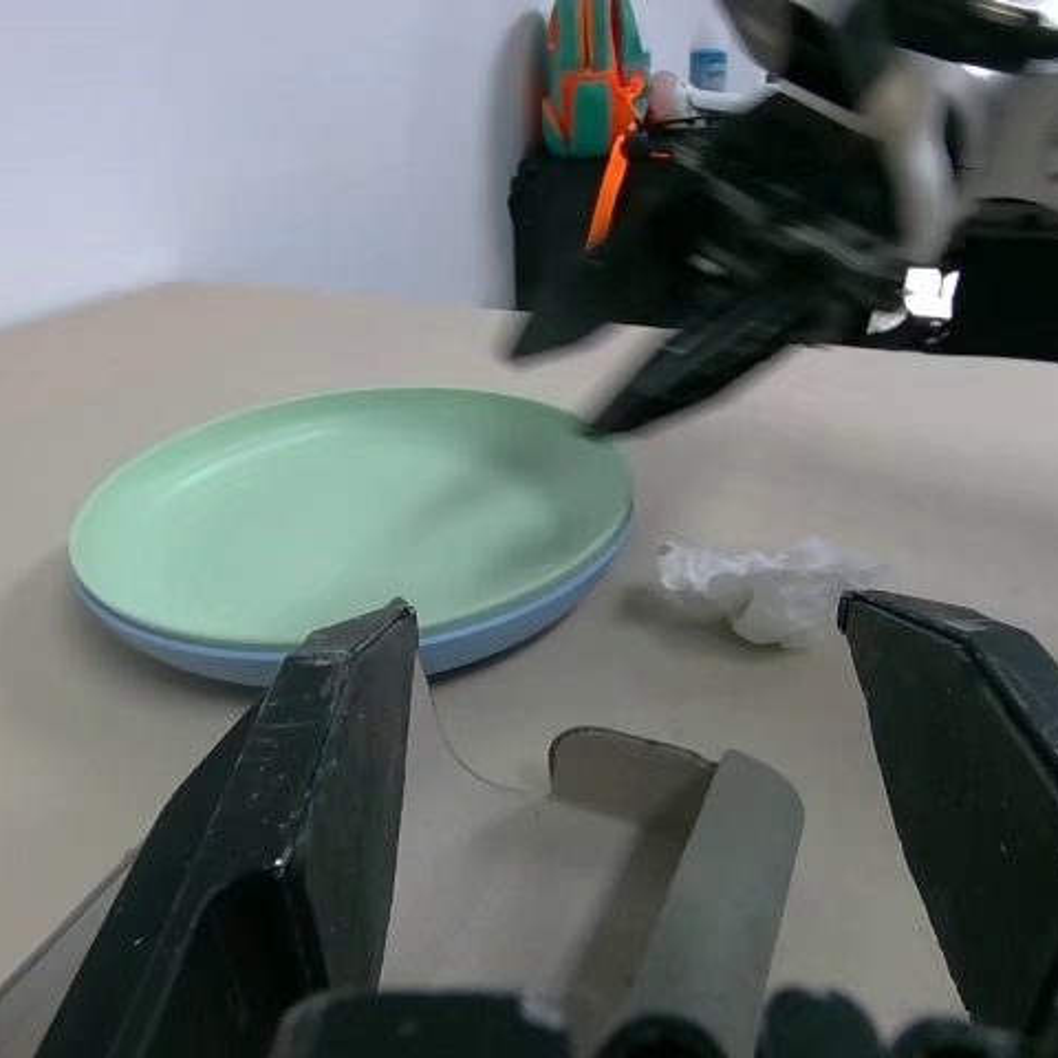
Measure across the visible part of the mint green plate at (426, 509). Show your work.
Real size ~ 18.4 cm
Opposite edges: (72, 542), (631, 490)
Size in pixels = sqrt((631 - 72)**2 + (542 - 490)**2) = 561 px
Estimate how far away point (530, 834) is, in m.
0.195
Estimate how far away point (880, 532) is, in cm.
31.9
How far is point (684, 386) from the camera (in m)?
0.247
